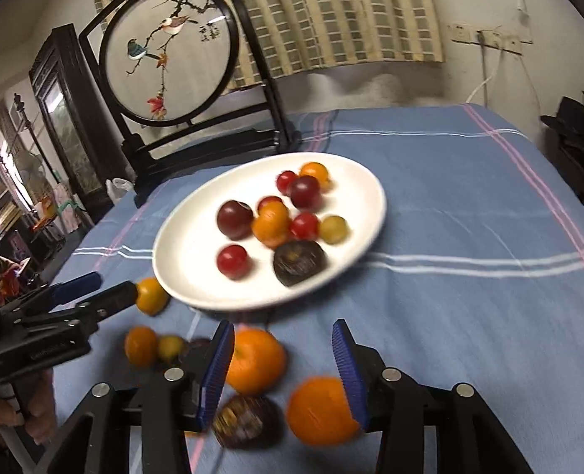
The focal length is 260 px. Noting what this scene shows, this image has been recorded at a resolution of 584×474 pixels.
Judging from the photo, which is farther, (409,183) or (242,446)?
(409,183)

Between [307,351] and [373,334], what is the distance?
0.159 ft

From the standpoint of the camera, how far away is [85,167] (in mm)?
1256

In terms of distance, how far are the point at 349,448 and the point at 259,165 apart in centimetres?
34.8

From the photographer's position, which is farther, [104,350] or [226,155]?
[226,155]

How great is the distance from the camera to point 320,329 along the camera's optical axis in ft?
0.591

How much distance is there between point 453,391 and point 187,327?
0.216 meters

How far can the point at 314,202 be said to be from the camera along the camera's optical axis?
0.270m

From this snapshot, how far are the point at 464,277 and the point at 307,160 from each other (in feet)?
0.799

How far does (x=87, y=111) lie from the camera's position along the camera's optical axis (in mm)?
1046

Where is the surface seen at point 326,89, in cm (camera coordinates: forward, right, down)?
(93.4, 14.6, -61.3)

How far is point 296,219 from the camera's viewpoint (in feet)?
0.783

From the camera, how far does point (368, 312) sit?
7.07 inches

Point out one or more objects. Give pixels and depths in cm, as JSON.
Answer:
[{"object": "dark red plum", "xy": [235, 219], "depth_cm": 25.5}, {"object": "red tomato", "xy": [233, 261], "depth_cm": 22.1}, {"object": "white plate", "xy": [182, 244], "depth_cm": 29.0}, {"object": "black-framed round embroidered screen", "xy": [168, 56], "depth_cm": 33.3}, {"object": "dark wrinkled fruit", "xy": [299, 262], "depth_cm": 19.8}]

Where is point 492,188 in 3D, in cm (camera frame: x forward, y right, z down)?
(23.8, 24.1, -6.5)

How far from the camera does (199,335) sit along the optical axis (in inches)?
7.99

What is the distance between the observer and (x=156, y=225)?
385 mm

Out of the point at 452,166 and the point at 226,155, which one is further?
the point at 226,155
